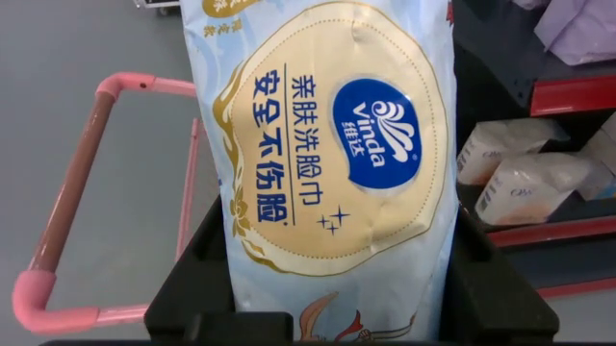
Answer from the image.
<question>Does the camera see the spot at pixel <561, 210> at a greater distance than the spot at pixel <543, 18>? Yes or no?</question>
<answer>yes</answer>
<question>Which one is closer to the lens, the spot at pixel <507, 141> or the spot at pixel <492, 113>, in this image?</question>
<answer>the spot at pixel <507, 141></answer>
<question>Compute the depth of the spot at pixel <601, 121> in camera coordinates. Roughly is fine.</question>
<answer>686 millimeters</answer>
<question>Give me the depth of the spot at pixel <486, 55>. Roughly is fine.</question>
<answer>453 millimeters</answer>
